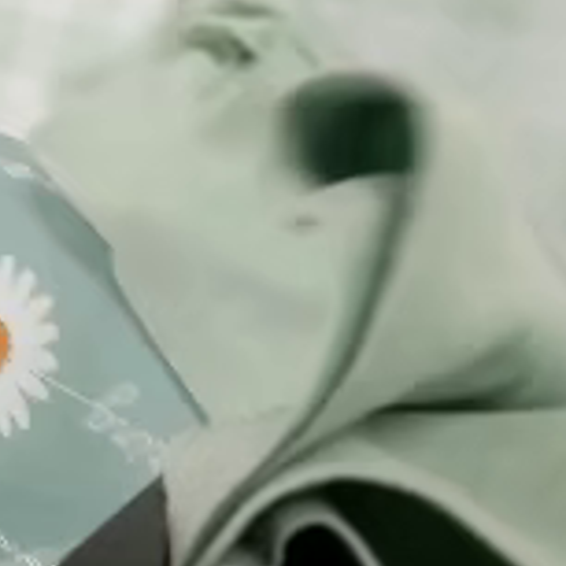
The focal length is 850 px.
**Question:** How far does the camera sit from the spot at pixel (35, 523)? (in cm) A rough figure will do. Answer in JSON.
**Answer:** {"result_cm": 53}

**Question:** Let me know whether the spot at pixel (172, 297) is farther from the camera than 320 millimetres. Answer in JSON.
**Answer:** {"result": true}

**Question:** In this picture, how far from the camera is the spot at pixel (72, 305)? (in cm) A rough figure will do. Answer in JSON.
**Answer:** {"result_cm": 52}

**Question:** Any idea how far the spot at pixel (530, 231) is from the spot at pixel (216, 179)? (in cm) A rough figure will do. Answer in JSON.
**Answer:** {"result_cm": 17}

